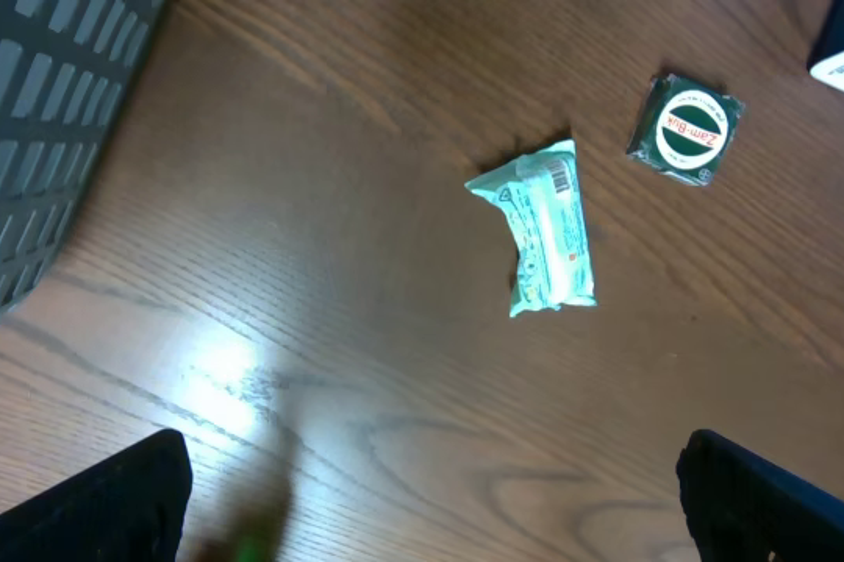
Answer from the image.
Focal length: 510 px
Identify whether the grey slotted basket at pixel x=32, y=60 is left or right of the gripper in the image. left
please estimate depth for the grey slotted basket
Roughly is fine. approx. 0.20 metres
